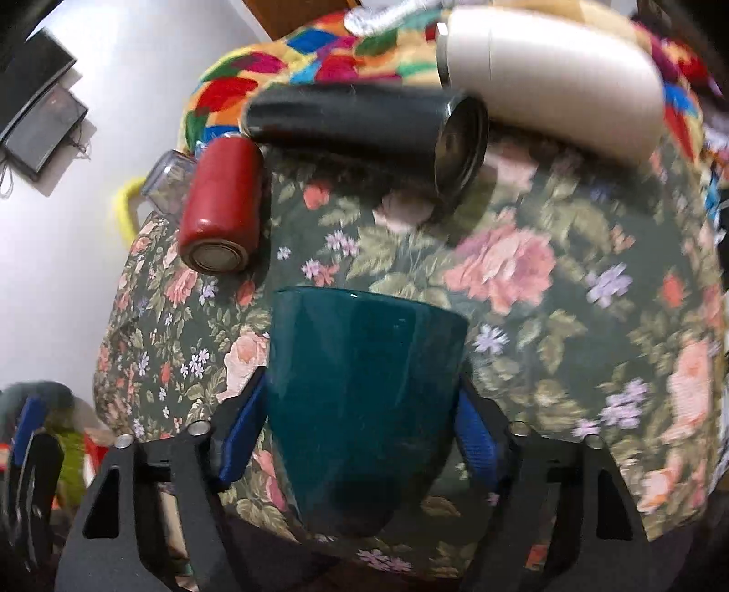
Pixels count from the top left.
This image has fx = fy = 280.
Prompt: which one is more distant the point at (410, 391) or the point at (315, 189)
Response: point at (315, 189)

Prompt: What's the depth to the point at (562, 436) (centimetres)? Number only.
Response: 9.0

Prompt: Can you see whether the point at (268, 169) or the point at (429, 343) is farther from the camera?
Response: point at (268, 169)

Prompt: Depth to the point at (505, 178), please. (in centimetres) Number only.
Response: 13.8

Prompt: The point at (279, 91) — depth (centimetres)? Number only.
Response: 16.7

Prompt: how far is it the point at (505, 178) to the point at (410, 391)
(in centimetres) Number only.
Response: 13.8

